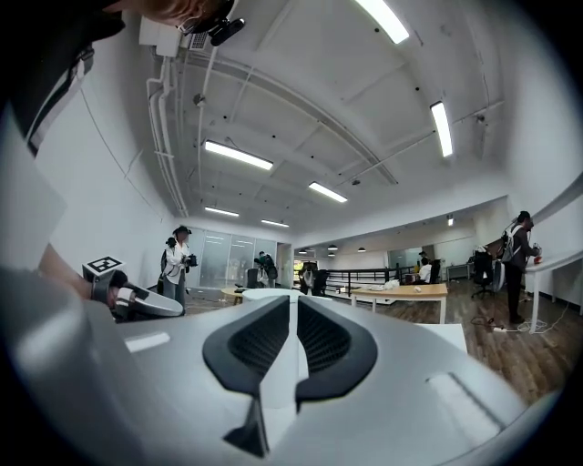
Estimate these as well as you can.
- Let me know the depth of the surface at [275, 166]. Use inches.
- Looks like 132.8 in.
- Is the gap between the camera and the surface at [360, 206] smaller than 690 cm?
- Yep.
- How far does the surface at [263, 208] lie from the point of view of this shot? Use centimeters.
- 576.5 cm from the camera.
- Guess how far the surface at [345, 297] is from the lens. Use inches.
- Somewhere near 165.0 in.
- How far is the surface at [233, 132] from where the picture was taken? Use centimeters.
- Looks like 230.5 cm.
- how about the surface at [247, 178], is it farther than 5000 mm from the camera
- Nope.
